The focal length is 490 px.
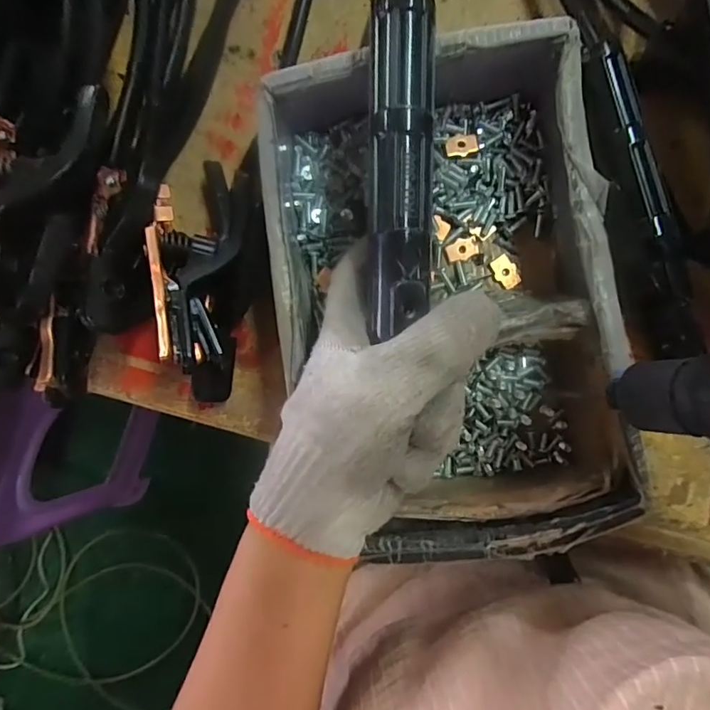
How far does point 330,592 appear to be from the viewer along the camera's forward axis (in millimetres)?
234

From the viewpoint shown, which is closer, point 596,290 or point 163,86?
point 596,290

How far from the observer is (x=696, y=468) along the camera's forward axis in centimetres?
30.1

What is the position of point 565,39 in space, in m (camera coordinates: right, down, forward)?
(0.104, -0.155, 0.236)

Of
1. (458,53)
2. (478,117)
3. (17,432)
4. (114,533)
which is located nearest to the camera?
(458,53)

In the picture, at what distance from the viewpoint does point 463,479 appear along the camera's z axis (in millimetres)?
294

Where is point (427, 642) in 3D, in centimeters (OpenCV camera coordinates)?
(3.8, 15.0, 26.0)

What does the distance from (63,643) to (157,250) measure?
127.1 cm

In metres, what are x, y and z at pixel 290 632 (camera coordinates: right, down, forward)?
(-0.029, 0.124, 0.221)

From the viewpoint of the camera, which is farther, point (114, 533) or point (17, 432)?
point (114, 533)

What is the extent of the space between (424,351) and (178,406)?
0.181m

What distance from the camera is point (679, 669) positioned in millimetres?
163

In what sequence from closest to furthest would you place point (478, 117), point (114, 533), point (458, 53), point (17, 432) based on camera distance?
point (458, 53) → point (478, 117) → point (17, 432) → point (114, 533)

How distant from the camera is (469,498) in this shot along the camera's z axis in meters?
0.265

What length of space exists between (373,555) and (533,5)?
1.116ft

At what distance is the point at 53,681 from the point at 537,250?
143.7cm

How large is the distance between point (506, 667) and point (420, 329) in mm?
159

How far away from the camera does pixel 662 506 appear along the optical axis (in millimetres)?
305

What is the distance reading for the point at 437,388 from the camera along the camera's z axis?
20.4cm

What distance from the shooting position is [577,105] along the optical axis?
24.8 cm

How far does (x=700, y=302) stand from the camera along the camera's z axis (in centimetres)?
31.0

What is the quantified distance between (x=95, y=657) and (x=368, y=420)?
1.353 m
